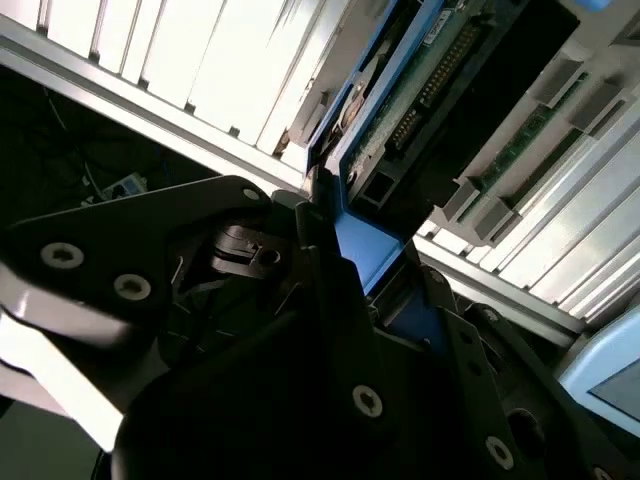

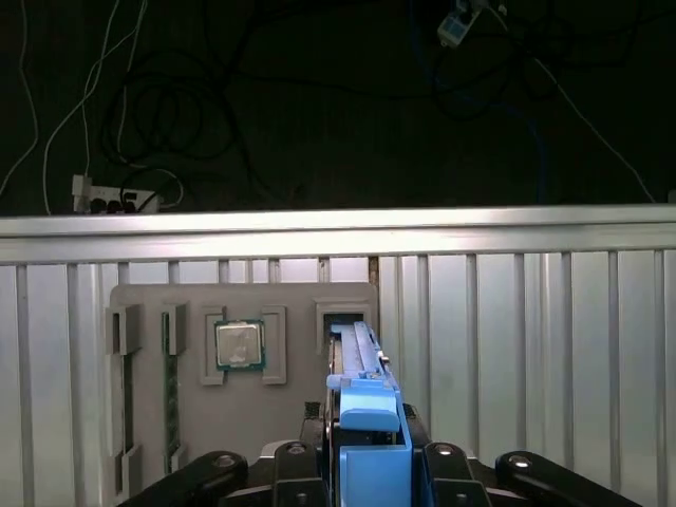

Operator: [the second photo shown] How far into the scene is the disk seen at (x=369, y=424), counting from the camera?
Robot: around 12.1 centimetres
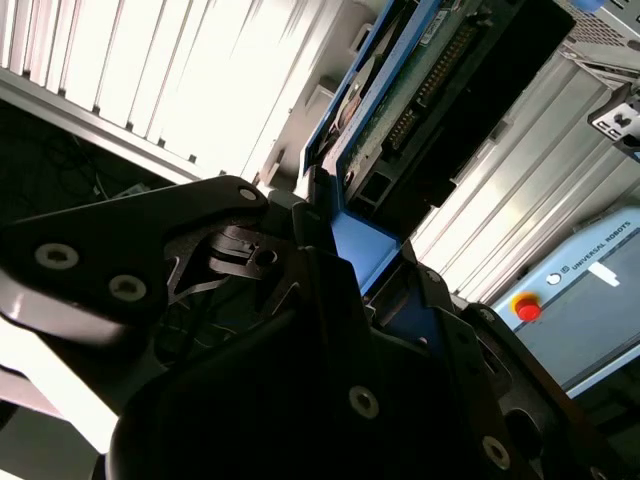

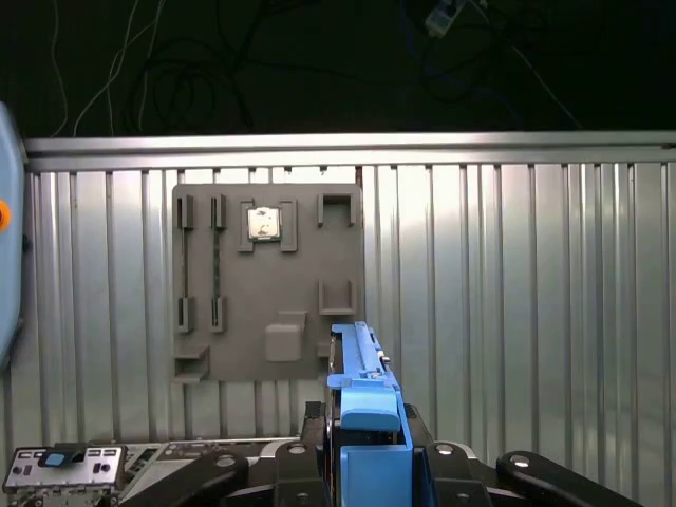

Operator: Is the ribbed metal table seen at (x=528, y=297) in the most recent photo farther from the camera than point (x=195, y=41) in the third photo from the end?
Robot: no
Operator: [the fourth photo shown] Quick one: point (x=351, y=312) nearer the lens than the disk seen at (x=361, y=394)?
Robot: no
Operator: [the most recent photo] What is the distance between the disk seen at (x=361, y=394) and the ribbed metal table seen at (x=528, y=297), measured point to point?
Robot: around 40.7 centimetres
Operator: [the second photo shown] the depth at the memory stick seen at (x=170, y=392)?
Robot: around 31.2 centimetres
